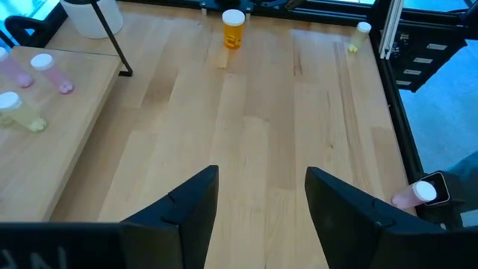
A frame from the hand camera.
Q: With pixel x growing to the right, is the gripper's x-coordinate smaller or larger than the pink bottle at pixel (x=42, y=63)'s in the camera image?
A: larger
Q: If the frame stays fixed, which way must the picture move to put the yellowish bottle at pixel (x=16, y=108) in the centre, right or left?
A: right
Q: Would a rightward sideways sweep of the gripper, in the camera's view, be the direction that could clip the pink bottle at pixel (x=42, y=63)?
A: no
